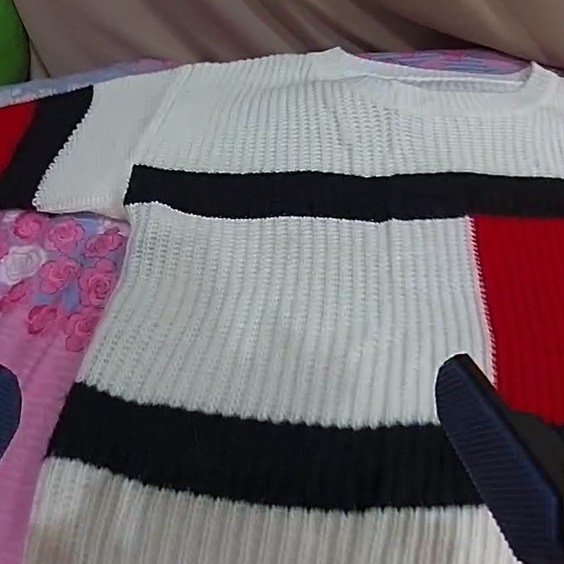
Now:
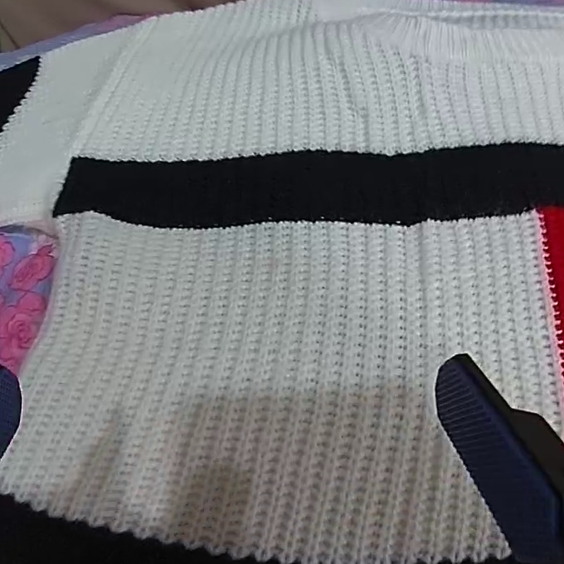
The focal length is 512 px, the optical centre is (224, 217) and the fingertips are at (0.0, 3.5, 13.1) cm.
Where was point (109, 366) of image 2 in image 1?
[175, 306]
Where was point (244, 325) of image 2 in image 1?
[270, 281]
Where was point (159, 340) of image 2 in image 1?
[210, 288]
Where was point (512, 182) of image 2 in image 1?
[453, 198]
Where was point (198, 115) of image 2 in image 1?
[229, 141]
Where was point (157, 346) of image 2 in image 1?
[209, 292]
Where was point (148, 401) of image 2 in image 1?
[204, 329]
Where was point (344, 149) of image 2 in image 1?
[335, 171]
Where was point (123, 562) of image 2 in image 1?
[191, 437]
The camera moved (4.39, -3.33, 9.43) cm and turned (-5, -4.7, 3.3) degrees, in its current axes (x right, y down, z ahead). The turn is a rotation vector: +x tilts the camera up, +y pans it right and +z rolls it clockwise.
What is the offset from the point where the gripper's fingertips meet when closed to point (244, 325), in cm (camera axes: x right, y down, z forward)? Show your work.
Same point in image 1: (270, 281)
Lens distortion: small
Without the rotation = (270, 281) rotated by (5, 4.7, -3.3) degrees = (315, 232)
Disparity in y = 232 - 325 = -93 px
Pixels from centre = 232 - 217 = 15 px
Depth = (focal length * move down - pixels from centre * move ahead) / disparity = (512 * (-3.33) - 15 * 9.43) / (-93) = (-1704.96 - 141.45) / (-93) = -1846.41 / (-93) = 19.9 cm
Right of the camera = (x - centre x) * depth / focal length = (244 - 224) * 19.9 / 512 = 0.8 cm
Down from the camera = (y - centre y) * depth / focal length = (325 - 217) * 19.9 / 512 = 4.2 cm
Offset = (right, down, depth) - fingertips = (0.8, 4.2, 19.9) - (0.0, 3.5, 13.1) = (0.8, 0.7, 6.8) cm
Between the fingers? no
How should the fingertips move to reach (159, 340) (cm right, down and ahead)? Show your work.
Same point in image 1: (210, 288)
Lens distortion: small
Without the rotation = (210, 288) rotated by (5, 4.7, -3.3) degrees = (255, 242)
Disparity in y = 242 - 340 = -98 px
Pixels from centre = 242 - 217 = 25 px
Depth = (focal length * move down - pixels from centre * move ahead) / disparity = (512 * (-3.33) - 25 * 9.43) / (-98) = (-1704.96 - 235.75) / (-98) = -1940.71 / (-98) = 19.8 cm
Right of the camera: about -2.6 cm
Down from the camera: about 4.9 cm
Offset = (right, down, depth) - fingertips = (-2.6, 4.9, 19.8) - (0.0, 3.5, 13.1) = (-2.6, 1.4, 6.7) cm
Between the fingers? no
